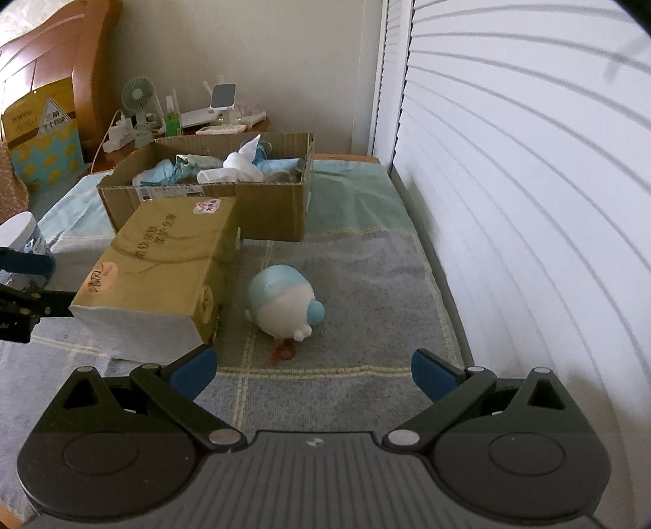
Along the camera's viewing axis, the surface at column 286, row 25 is 0.66 metres out.
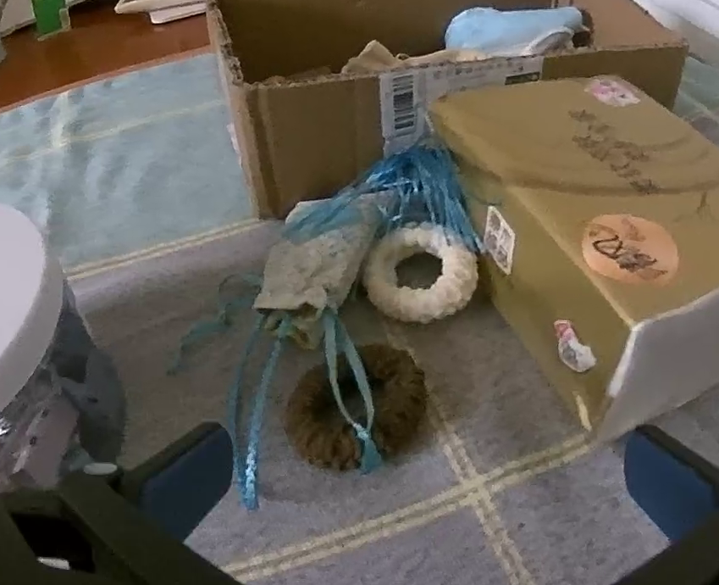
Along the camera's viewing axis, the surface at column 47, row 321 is 0.16 metres out.
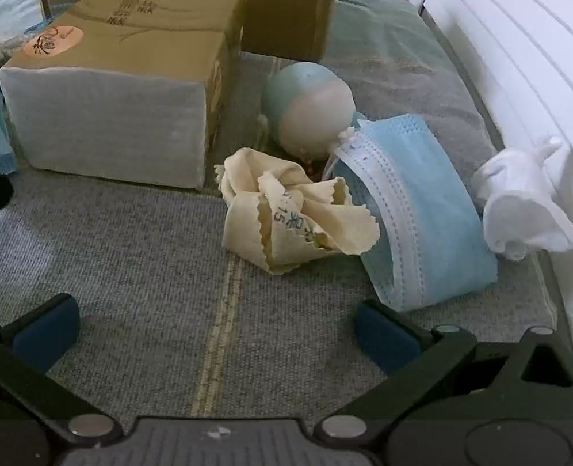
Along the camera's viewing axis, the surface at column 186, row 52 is 0.16 metres out.
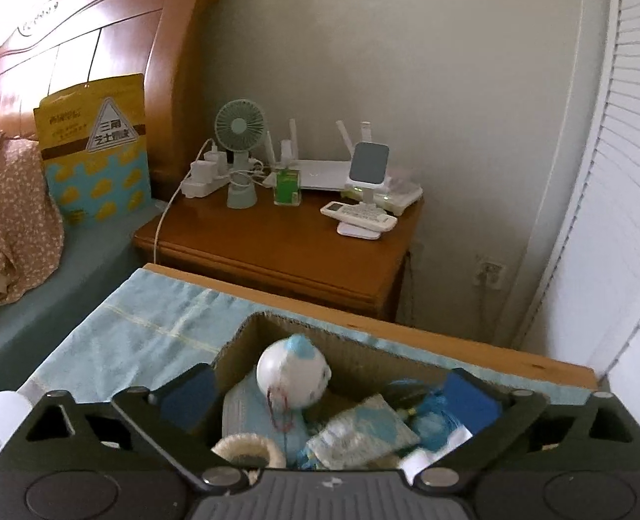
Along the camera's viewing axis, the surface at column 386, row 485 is 0.05 metres out.
